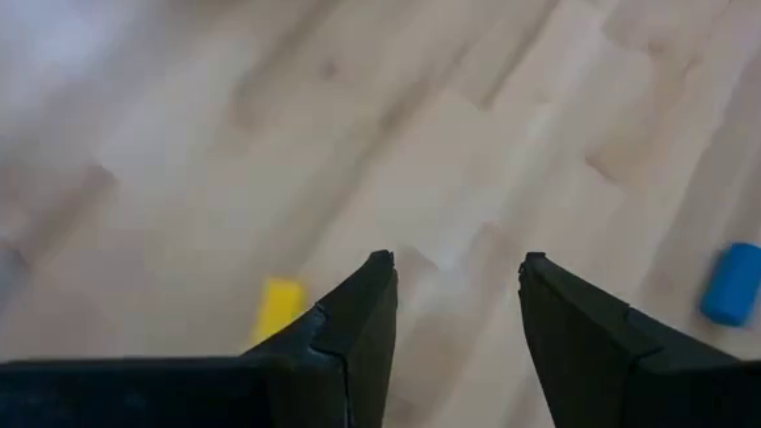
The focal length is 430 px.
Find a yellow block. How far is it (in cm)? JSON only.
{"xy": [281, 307], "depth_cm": 28.3}
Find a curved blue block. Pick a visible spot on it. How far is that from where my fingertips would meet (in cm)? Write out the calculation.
Where the fingertips would meet: pixel (460, 270), depth ≈ 11.0 cm
Curved blue block: pixel (730, 296), depth ≈ 31.4 cm
Ahead = object depth - fingertip depth = 31.4 - 11.0 = 20.4 cm
Right of the fingertips ≈ 22.1 cm
Down from the fingertips ≈ 5.6 cm
Distance = √(ahead² + right² + down²) = √(20.4² + 22.1² + 5.6²) = 30.6 cm
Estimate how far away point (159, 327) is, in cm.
28.6
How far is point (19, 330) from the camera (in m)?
0.28
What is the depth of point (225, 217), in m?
0.31
